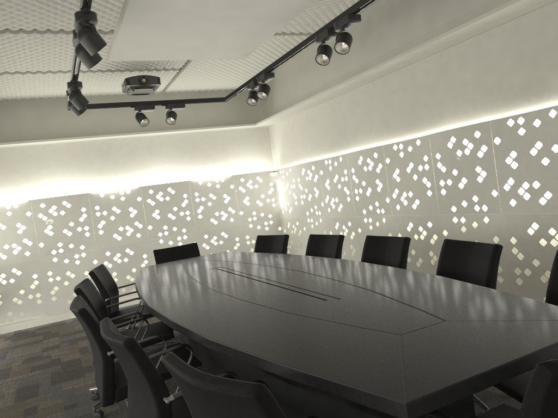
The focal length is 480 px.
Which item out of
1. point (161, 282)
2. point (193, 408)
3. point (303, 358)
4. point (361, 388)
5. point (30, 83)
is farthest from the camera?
point (30, 83)

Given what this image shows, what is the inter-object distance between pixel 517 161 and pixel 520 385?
1979mm

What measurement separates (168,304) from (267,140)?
14.9 feet

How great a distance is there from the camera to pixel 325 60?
3.02 metres

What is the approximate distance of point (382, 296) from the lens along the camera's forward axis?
1.95 meters

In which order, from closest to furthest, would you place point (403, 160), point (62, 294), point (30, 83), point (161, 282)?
point (161, 282), point (403, 160), point (30, 83), point (62, 294)

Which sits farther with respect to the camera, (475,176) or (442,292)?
(475,176)

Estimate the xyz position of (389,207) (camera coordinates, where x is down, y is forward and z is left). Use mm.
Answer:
(-18, 4446, -1020)

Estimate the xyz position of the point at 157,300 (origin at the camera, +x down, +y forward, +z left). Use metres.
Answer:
(0.48, 2.53, 0.64)

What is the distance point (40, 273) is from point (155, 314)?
3638 mm

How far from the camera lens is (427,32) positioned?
12.5ft

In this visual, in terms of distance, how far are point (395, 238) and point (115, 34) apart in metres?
2.07

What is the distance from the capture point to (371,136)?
4.65 metres

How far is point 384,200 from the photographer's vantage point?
177 inches

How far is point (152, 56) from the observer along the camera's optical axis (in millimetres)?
3272

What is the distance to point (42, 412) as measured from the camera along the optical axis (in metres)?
2.93

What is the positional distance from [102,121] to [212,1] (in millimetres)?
3719

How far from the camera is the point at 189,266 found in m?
3.69

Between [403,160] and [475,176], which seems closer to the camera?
[475,176]

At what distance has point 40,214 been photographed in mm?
5466

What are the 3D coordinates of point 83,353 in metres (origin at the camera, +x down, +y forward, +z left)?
(1.22, 4.09, 1.65)

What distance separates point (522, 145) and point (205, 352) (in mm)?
2382

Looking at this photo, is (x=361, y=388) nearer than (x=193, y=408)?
Yes
